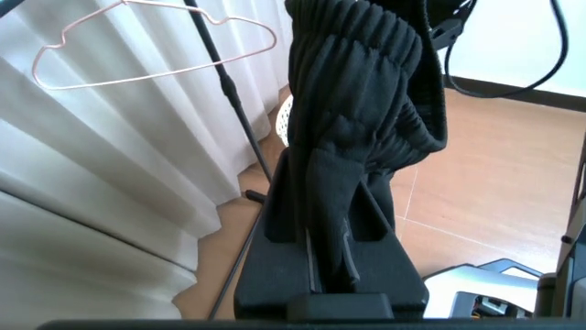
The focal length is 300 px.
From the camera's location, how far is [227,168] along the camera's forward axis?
137.7 centimetres

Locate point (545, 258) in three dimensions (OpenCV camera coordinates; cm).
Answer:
(98.6, 36.3, 114.0)

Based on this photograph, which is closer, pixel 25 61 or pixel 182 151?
pixel 25 61

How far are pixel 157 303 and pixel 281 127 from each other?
0.864 m

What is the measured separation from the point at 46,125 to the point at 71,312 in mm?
488

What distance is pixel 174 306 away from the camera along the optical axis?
4.144ft

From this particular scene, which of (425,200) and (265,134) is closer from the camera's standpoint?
(425,200)

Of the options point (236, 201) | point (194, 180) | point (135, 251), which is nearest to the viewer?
point (135, 251)

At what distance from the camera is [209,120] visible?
1.207m

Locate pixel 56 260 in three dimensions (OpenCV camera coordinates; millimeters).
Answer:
(-586, 241, 744)

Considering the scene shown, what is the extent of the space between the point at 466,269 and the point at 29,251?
47.01 inches

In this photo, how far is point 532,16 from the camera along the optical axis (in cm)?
124.1

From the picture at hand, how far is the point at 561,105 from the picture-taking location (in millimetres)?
1459

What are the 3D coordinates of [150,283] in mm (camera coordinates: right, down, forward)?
(-509, 435, 1088)

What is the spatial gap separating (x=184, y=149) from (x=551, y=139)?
163.9 cm

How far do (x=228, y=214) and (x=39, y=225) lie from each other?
2.812ft

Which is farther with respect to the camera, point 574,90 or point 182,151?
point 574,90

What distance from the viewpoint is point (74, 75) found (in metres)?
0.683

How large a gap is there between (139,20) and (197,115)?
41.0 cm

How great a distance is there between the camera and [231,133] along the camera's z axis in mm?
1333

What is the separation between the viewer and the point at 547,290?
45.8 centimetres

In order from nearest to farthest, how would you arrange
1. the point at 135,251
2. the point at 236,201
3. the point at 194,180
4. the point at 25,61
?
the point at 25,61 < the point at 135,251 < the point at 194,180 < the point at 236,201

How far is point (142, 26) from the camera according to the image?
2.591ft
